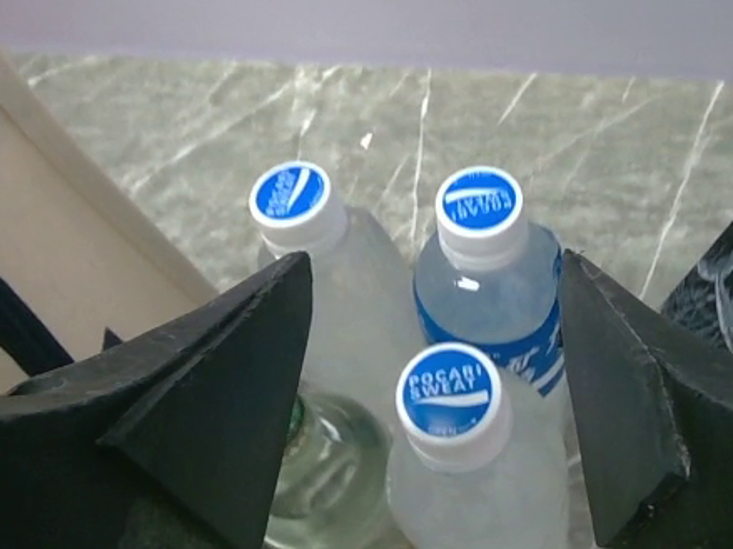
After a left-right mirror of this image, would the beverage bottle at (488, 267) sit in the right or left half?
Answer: left
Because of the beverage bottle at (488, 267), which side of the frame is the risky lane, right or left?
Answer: right
